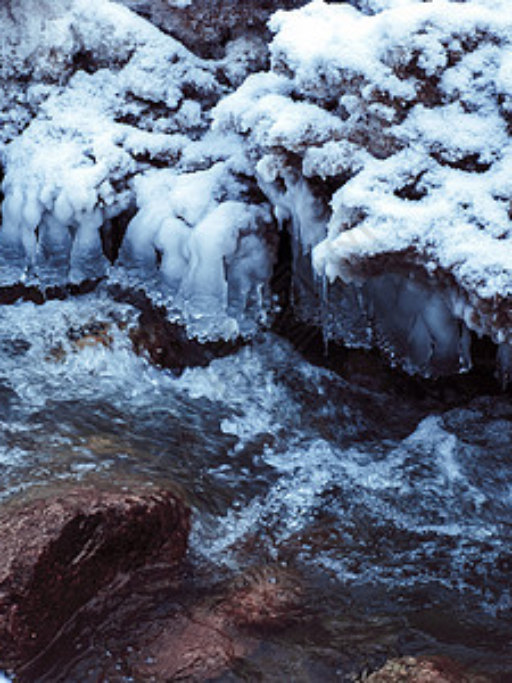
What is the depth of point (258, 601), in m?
2.848
